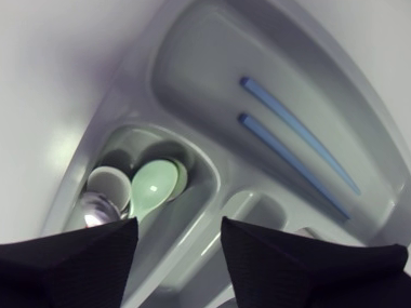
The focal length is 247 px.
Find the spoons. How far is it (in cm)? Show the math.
Pixel: (138, 188)
Opposite edges: (136, 172), (165, 202)
Apparent size = √((165 − 136)² + (202 − 172)²) = 42 px
True size ≈ 2.4 cm
Distance from the camera = focal length × true size / apparent size = 247 × 2.4 / 42 = 14.1 cm
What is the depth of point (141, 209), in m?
0.148
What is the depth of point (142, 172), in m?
0.139
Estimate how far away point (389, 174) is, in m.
0.180
